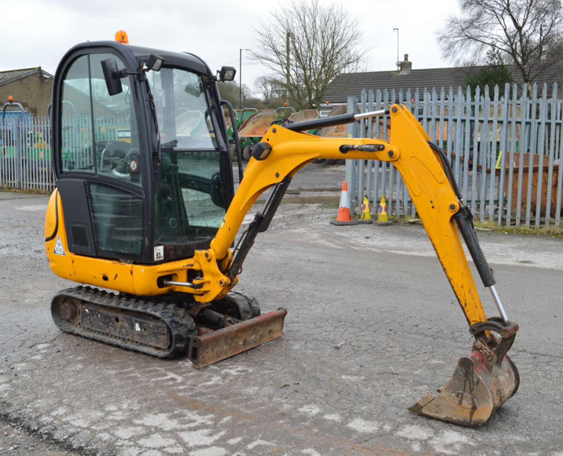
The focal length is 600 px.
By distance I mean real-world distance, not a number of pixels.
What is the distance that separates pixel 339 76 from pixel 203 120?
31.4 metres

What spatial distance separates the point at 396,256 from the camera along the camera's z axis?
9.09m

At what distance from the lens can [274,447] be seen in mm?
3543

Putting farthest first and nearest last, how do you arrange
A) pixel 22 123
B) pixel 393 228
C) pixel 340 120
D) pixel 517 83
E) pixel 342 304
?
pixel 517 83 > pixel 22 123 > pixel 393 228 > pixel 342 304 > pixel 340 120

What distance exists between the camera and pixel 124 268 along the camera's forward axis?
5.01 m

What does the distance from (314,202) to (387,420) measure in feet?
37.6

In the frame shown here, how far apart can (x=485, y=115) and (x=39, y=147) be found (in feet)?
45.0

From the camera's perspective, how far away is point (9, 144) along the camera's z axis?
64.4 ft

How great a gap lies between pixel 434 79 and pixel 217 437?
36818mm

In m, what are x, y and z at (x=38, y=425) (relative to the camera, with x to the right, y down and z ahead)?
(-1.56, 1.27, 3.89)

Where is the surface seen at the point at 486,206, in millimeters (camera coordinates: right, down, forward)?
(4022, -426, 11867)

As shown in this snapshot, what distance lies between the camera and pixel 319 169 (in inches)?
923

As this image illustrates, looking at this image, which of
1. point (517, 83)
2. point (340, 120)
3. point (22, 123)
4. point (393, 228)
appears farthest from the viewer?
point (517, 83)

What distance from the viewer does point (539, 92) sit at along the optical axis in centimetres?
3095

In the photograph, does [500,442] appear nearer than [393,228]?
Yes

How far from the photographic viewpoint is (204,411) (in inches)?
158

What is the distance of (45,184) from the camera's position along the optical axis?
18.7m

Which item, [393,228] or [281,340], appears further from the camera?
[393,228]

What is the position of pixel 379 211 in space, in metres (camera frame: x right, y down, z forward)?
(1.98, -0.34, 12.22)

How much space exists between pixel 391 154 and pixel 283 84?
3059 centimetres

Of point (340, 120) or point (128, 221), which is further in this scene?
point (128, 221)

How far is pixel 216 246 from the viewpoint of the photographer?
500cm

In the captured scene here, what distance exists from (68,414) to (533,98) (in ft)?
31.6
